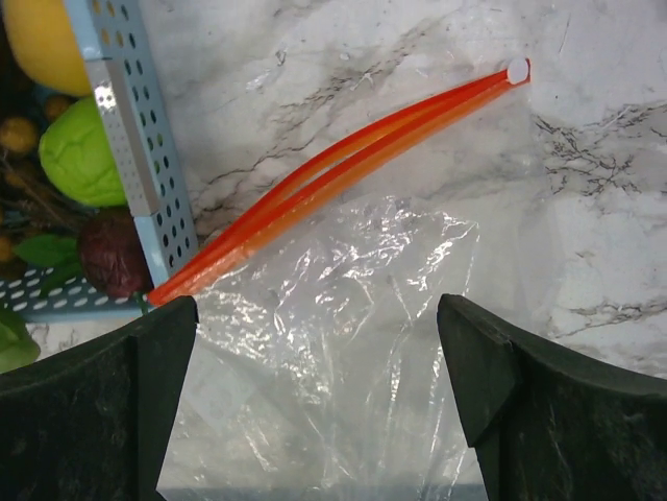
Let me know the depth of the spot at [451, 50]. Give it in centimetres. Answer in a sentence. In camera coordinates, the spot at [451, 50] has a depth of 25.7 centimetres.
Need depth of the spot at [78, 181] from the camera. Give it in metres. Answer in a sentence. The spot at [78, 181] appears at a camera distance of 0.238 metres.
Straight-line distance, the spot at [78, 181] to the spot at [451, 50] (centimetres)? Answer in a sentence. In the real scene, the spot at [78, 181] and the spot at [451, 50] are separated by 24.0 centimetres, point to point.
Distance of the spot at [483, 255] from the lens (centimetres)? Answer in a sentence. The spot at [483, 255] sits 31.4 centimetres from the camera.
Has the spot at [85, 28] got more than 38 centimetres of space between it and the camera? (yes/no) no
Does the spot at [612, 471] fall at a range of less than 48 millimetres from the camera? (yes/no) no
